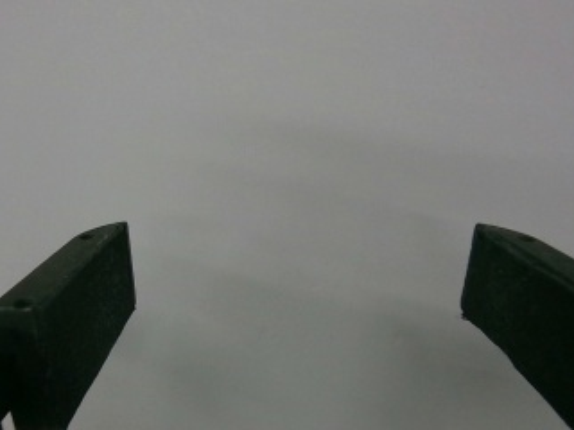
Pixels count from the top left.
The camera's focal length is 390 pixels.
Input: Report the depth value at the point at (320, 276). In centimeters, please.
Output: 12.3 centimeters, roughly.
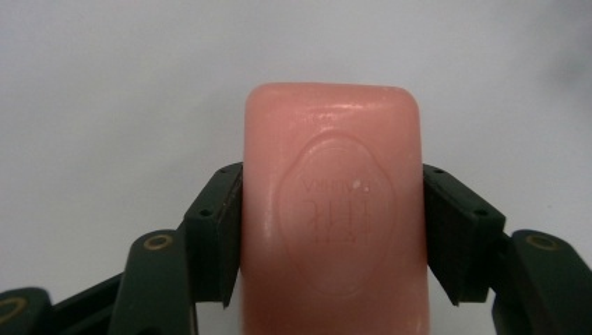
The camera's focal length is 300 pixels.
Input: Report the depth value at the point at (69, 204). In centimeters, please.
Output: 12.0 centimeters, roughly.
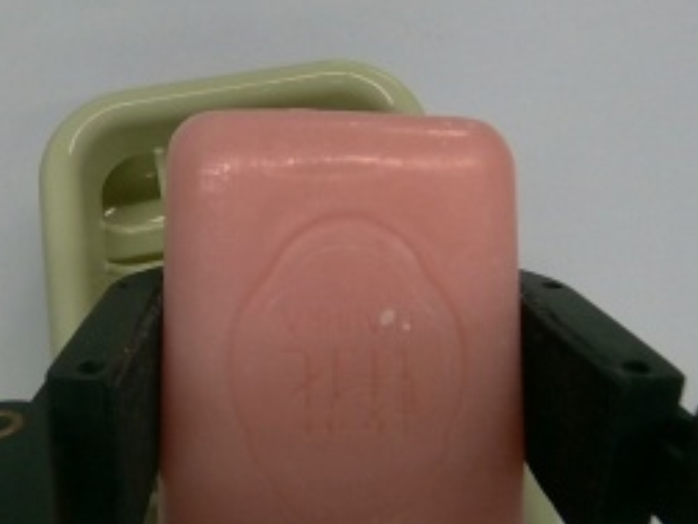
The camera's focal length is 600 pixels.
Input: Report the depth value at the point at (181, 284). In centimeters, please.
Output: 7.9 centimeters, roughly.
